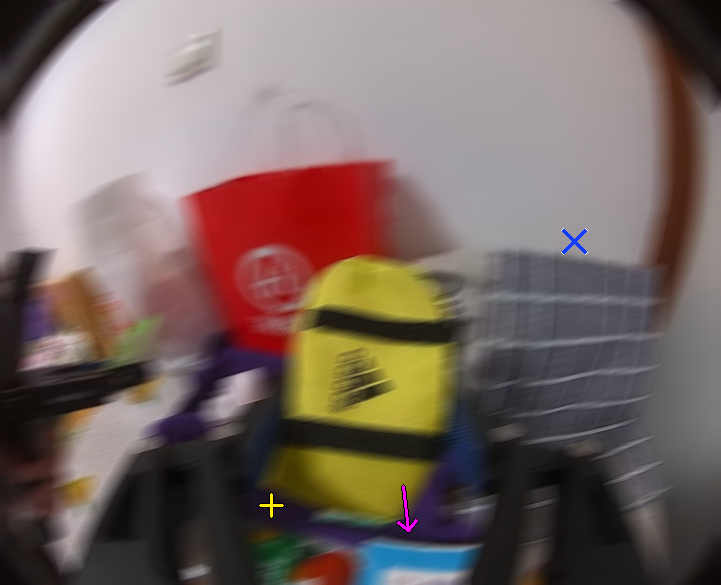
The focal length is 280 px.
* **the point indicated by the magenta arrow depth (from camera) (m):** 0.186
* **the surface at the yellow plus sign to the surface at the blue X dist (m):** 0.531
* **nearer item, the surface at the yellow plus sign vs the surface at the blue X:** surface at the yellow plus sign
